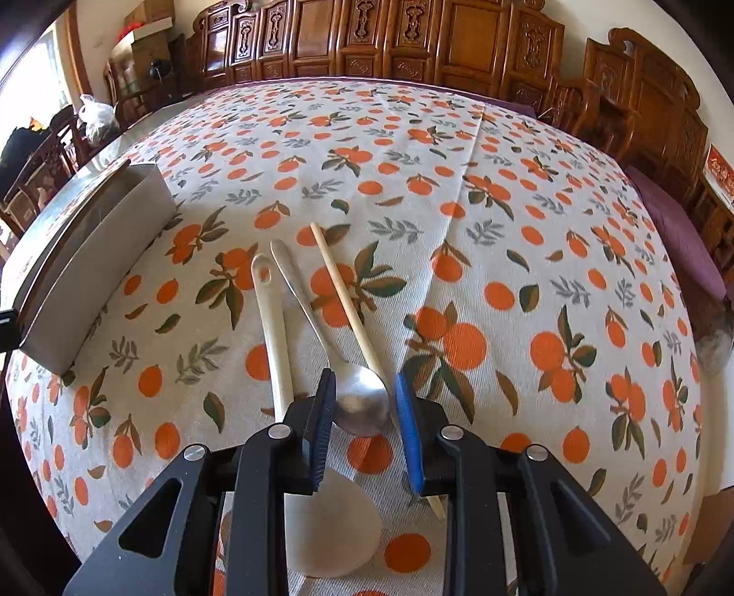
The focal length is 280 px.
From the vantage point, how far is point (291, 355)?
0.143m

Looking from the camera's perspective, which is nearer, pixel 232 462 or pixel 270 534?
pixel 270 534

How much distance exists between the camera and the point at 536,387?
130 millimetres

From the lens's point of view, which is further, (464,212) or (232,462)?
(464,212)

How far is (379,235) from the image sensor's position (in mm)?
188

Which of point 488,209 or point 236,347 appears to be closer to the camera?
point 236,347

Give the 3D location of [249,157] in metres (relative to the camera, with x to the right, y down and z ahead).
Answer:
(-0.130, -0.170, 0.264)

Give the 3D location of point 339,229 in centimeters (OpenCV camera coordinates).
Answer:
(-1.8, -5.6, 19.2)

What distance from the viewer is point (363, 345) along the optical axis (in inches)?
5.62

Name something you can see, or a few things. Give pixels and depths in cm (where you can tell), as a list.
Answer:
- white spoon (271, 312): 15.5 cm
- pale chopstick (339, 284): 16.4 cm
- tray (92, 256)

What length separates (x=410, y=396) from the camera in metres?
0.102

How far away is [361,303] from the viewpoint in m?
0.159

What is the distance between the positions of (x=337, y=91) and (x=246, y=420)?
1.785ft

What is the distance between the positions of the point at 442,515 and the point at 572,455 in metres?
0.079

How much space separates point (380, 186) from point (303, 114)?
238 mm

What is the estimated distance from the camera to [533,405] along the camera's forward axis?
0.125 m

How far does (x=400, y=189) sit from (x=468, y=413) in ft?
0.589

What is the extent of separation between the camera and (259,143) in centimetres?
28.6
